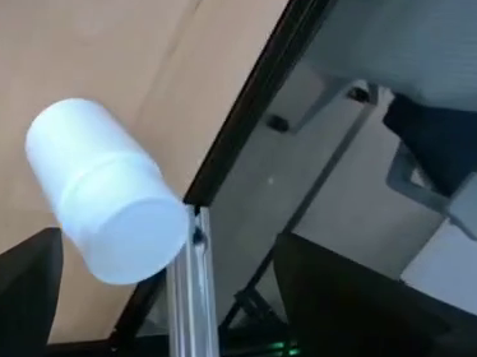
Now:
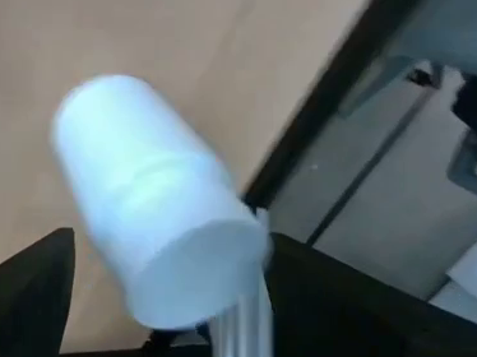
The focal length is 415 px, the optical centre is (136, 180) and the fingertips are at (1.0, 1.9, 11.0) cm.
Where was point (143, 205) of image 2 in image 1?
[93, 192]
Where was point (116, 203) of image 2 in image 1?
[74, 192]
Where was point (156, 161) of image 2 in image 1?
[103, 159]
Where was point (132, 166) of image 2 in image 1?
[86, 164]
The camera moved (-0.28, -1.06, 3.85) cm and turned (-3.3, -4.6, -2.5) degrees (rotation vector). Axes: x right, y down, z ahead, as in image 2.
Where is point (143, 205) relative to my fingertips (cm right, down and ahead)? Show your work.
Match in image 1: (93, 192)
Lens distortion: small
Corrected for the turn = (93, 192) rotated by (3.3, 4.6, 2.5) degrees = (127, 167)
Shift in y = 167 − 205 = -38 px
Pixels from centre = 167 − 180 = -13 px
Depth = (focal length × move down − pixels from centre × move ahead) ÷ shift = (415 × (-1.06) − (-13) × 3.85) ÷ (-38) = (-439.9 − (-50.05)) ÷ (-38) = -389.85 ÷ (-38) = 10.3 cm
Right of the camera = (x − centre x) × depth ÷ focal length = (143 − 136) × 10.3 ÷ 415 = 0.2 cm
Down from the camera = (y − centre y) × depth ÷ focal length = (205 − 180) × 10.3 ÷ 415 = 0.6 cm
Offset = (right, down, depth) − fingertips = (0.2, 0.6, 10.3) − (1.0, 1.9, 11.0) = (-0.8, -1.3, -0.7) cm
Is that point where the fingertips would close? maybe
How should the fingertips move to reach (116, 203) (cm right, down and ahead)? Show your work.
Match in image 1: (74, 192)
Lens distortion: small
Corrected for the turn = (74, 192) rotated by (3.3, 4.6, 2.5) degrees = (108, 166)
Shift in y = 166 − 203 = -37 px
Pixels from centre = 166 − 180 = -14 px
Depth = (focal length × move down − pixels from centre × move ahead) ÷ shift = (415 × (-1.06) − (-14) × 3.85) ÷ (-37) = (-439.9 − (-53.9)) ÷ (-37) = -386 ÷ (-37) = 10.4 cm
Right of the camera = (x − centre x) × depth ÷ focal length = (116 − 136) × 10.4 ÷ 415 = -0.5 cm
Down from the camera = (y − centre y) × depth ÷ focal length = (203 − 180) × 10.4 ÷ 415 = 0.6 cm
Offset = (right, down, depth) − fingertips = (-0.5, 0.6, 10.4) − (1.0, 1.9, 11.0) = (-1.5, -1.3, -0.6) cm
Is that point where the fingertips would close? maybe
